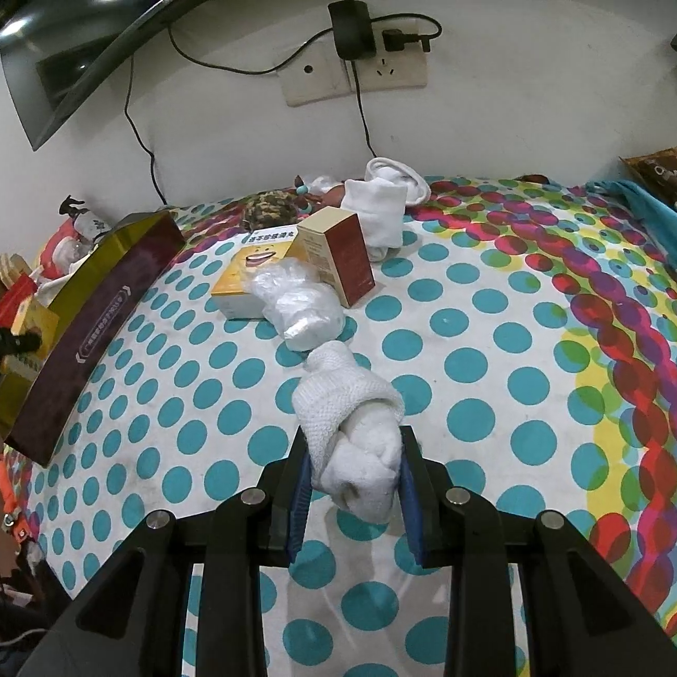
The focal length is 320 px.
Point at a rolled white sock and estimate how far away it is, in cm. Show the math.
Pixel: (356, 433)
Endpoints: (302, 429), (399, 434)
Apparent size = √((399 - 302)² + (434 - 429)²) = 97 px
Physical size ≈ 3.2 cm
Distance = focal length × physical size / apparent size = 320 × 3.2 / 97 = 10.6 cm
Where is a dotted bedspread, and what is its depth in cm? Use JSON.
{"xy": [486, 365], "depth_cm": 16.8}
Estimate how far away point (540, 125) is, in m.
0.24
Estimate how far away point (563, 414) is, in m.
0.14
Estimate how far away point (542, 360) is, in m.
0.16
